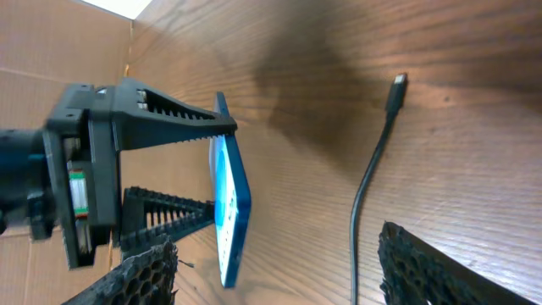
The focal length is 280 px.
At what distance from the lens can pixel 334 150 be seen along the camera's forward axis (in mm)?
257

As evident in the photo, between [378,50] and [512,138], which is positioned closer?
[512,138]

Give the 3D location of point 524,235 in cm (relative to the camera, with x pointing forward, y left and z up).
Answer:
(15.8, -14.8, -4.9)

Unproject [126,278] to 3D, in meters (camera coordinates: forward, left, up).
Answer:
(0.066, 0.035, -0.031)

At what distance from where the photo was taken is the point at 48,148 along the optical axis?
0.411 ft

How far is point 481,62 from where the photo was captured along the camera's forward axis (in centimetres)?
17.9

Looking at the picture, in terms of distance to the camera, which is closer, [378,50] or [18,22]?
[378,50]

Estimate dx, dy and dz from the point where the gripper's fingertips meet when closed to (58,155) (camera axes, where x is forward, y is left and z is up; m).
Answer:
(0.033, 0.098, 0.033)

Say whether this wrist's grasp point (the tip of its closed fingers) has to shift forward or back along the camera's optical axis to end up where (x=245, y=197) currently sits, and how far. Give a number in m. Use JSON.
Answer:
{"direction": "forward", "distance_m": 0.040}

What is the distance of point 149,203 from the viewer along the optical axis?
0.727 feet

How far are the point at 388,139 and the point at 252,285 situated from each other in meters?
0.233

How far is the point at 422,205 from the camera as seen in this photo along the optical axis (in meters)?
0.199

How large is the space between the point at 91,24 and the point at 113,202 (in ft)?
2.624

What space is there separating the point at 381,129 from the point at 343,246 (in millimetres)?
107

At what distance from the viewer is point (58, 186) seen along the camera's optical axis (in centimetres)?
13.3

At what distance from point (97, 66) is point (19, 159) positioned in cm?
74.1

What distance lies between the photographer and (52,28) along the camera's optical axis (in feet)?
2.225

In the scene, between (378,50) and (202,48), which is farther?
(202,48)

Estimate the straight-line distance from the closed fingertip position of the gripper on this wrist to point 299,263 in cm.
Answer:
20.3

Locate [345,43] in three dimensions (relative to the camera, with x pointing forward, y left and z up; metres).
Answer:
(0.256, -0.073, 0.101)

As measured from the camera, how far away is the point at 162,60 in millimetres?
600

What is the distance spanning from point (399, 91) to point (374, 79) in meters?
0.027

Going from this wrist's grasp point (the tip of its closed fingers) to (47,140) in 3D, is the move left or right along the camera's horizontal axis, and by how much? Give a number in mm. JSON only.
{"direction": "left", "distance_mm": 101}

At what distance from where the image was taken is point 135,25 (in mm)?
770

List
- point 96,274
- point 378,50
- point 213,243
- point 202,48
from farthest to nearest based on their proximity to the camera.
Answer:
point 96,274 > point 202,48 > point 213,243 > point 378,50

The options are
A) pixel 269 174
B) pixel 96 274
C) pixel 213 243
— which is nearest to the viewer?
pixel 269 174

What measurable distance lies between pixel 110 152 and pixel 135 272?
0.272 feet
